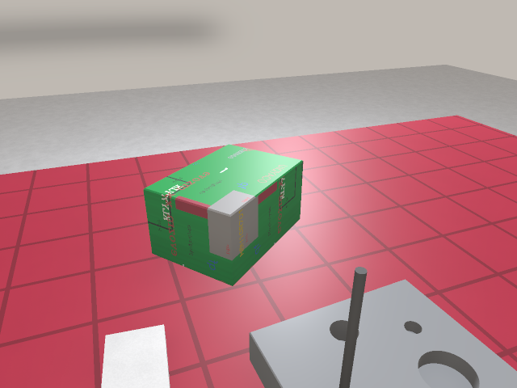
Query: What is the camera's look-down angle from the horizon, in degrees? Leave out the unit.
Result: 27
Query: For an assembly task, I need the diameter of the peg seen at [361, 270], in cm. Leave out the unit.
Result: 0.4
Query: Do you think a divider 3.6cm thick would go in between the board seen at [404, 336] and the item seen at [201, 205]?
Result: yes
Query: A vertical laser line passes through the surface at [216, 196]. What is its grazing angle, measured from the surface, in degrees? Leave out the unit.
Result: 90
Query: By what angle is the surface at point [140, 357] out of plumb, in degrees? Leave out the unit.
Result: 90
